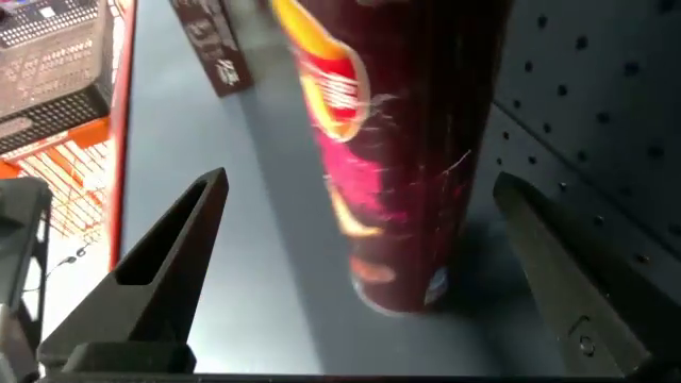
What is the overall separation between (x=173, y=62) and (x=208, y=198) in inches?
18.65

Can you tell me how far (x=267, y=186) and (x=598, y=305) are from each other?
26.8 cm

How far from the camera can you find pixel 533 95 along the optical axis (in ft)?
0.644

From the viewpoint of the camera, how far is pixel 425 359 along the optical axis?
205 mm

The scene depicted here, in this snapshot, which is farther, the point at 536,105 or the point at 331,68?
the point at 536,105

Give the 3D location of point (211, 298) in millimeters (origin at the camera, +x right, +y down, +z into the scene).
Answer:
(-93, 77, 252)

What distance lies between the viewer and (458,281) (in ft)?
0.756

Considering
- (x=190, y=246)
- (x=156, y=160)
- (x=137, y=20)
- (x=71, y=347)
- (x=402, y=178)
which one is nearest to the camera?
(x=71, y=347)

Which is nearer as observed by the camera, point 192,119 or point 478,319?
point 478,319

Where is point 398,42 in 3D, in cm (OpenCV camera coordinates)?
(1.4, -3.5, 8.2)

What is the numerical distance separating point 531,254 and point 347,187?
65 mm

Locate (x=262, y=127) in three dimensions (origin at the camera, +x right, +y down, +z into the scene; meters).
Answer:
(-0.081, -0.067, 0.366)

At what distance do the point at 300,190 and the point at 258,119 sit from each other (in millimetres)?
119

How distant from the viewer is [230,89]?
1.234 feet

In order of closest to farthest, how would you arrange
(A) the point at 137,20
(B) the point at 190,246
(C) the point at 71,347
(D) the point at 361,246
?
(C) the point at 71,347
(B) the point at 190,246
(D) the point at 361,246
(A) the point at 137,20

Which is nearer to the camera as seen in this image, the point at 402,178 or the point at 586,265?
the point at 586,265

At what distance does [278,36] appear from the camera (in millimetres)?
472

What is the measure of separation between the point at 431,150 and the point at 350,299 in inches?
5.98

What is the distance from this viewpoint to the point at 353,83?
0.094 m

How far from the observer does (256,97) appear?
1.316 feet

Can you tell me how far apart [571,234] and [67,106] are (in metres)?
0.741

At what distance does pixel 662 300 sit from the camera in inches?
2.84

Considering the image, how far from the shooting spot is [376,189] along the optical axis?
126 millimetres
